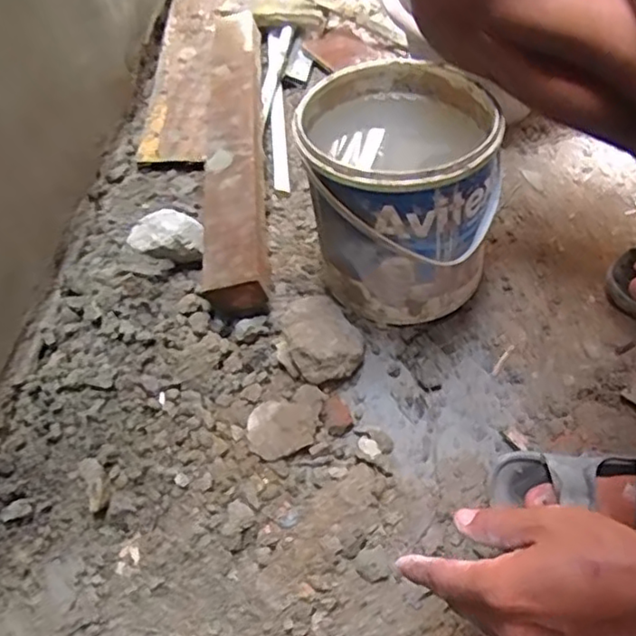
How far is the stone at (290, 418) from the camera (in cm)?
59.3
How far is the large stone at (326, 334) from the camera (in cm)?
63.5
